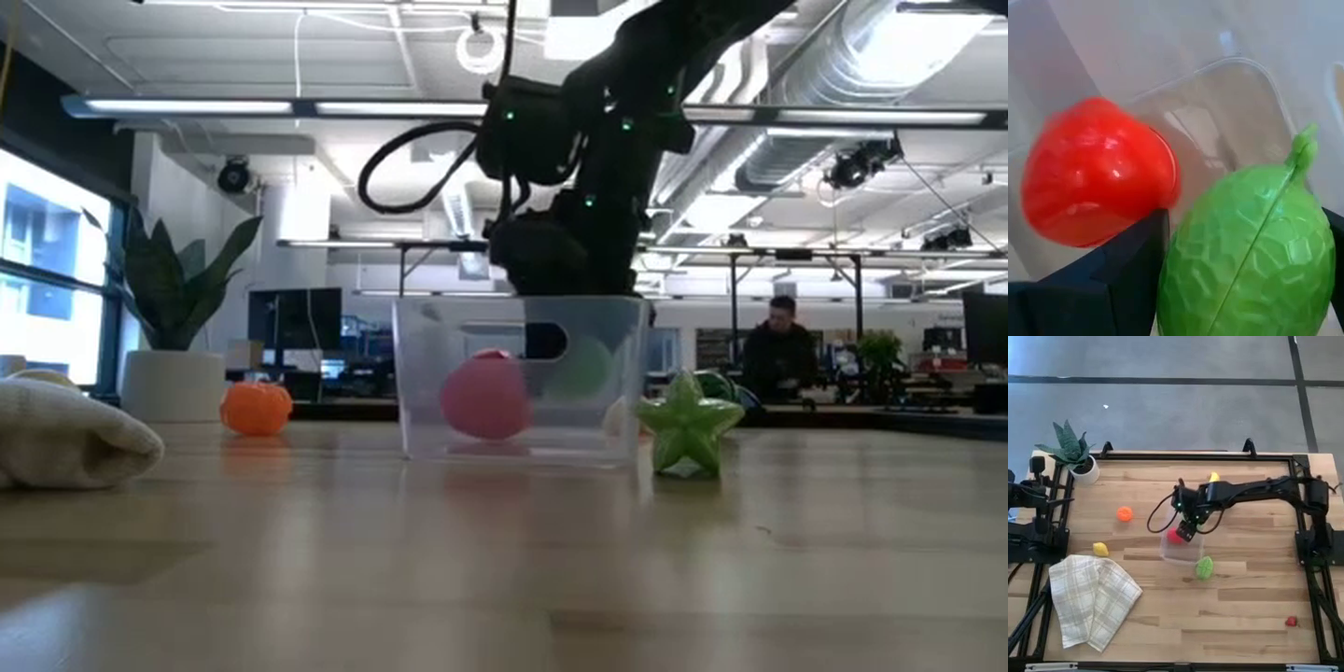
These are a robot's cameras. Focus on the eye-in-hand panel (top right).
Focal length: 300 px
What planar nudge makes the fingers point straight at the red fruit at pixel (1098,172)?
left 0.051 m; up 0.017 m
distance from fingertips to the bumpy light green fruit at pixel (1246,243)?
0.038 m
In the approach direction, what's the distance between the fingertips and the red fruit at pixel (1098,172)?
0.005 m
